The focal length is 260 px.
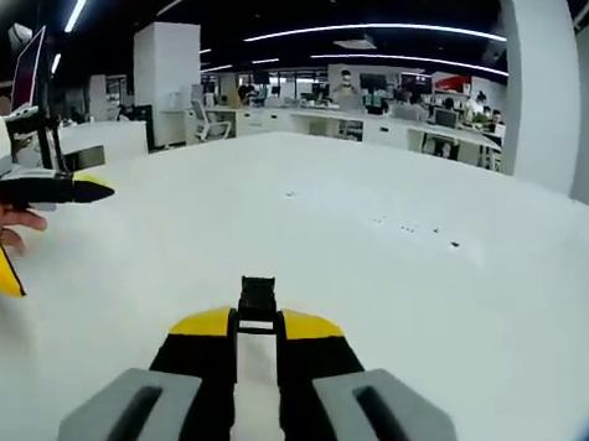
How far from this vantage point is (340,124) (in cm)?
316.9

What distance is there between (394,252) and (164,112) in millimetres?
4940

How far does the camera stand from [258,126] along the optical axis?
2.827 m

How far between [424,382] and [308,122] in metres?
2.959

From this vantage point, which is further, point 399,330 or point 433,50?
point 433,50

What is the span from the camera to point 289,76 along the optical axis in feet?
15.840

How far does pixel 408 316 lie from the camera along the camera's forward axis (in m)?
0.167

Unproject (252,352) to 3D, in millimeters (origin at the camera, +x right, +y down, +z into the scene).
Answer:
(-22, 78, 138)

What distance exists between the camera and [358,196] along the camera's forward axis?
39.3cm

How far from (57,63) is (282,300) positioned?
21.194 feet

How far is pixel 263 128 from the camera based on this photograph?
9.173ft

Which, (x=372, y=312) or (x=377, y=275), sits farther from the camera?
(x=377, y=275)

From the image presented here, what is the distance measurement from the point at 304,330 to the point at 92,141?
2.156 meters

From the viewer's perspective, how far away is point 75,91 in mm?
3479

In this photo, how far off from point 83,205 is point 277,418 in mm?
389

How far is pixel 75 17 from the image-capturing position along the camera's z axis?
193.3cm

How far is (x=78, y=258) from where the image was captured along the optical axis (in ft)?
0.619

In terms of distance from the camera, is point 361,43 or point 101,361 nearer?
point 101,361

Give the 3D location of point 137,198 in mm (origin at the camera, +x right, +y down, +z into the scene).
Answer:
(-234, -29, 337)

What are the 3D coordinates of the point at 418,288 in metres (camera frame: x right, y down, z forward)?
(0.105, 0.058, 0.196)

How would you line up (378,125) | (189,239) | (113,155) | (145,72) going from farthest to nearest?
(145,72), (378,125), (113,155), (189,239)

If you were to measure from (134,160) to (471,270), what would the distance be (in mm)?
719

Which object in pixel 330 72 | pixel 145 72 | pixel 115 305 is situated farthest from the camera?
pixel 330 72
